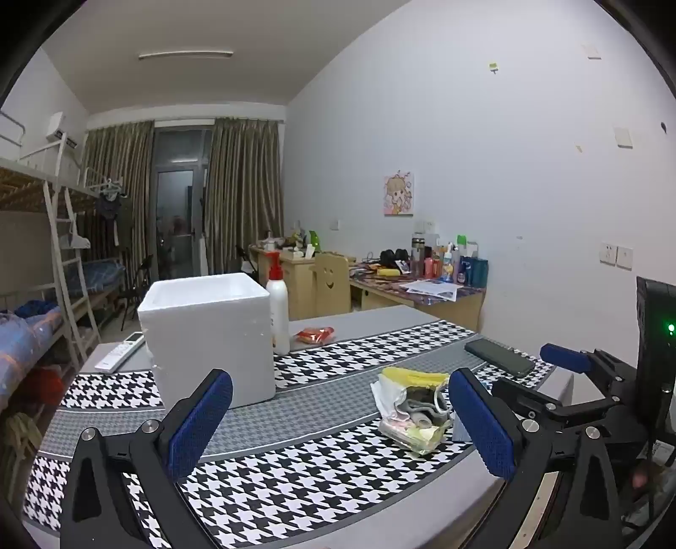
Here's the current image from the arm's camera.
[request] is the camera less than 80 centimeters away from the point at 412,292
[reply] No
